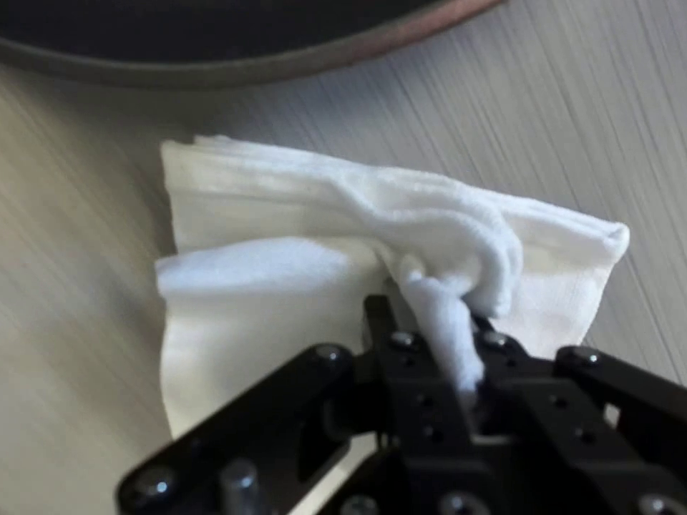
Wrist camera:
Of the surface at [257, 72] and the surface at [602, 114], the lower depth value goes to the surface at [257, 72].
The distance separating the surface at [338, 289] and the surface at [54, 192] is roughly 0.12 m.
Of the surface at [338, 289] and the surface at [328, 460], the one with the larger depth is the surface at [338, 289].
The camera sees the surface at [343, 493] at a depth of 0.09 m.
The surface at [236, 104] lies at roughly 0.18 m from the camera.
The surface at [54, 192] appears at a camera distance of 0.20 m.
